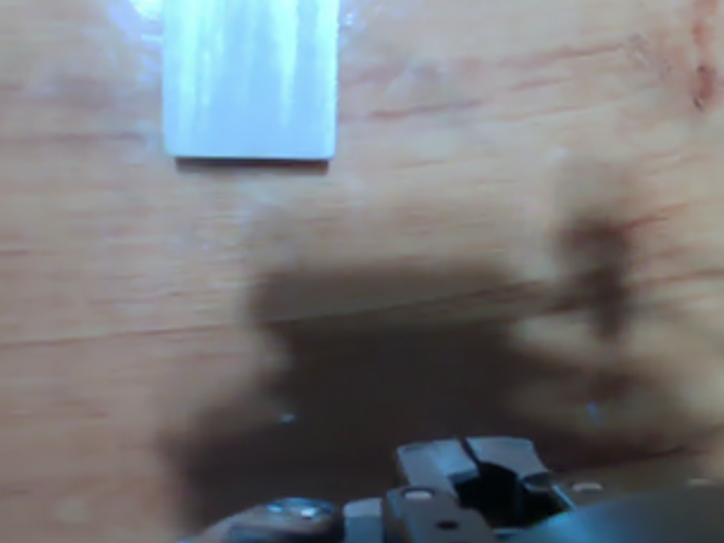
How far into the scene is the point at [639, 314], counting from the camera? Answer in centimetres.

43.4 centimetres from the camera.

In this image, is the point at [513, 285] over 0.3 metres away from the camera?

Yes.

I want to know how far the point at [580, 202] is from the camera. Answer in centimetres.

That's 42.5 centimetres.

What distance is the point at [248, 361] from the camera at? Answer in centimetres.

I'd say 42.4 centimetres.

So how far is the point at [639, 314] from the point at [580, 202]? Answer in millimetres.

That's roughly 51 millimetres.

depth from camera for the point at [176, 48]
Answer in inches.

That's 13.6 inches.

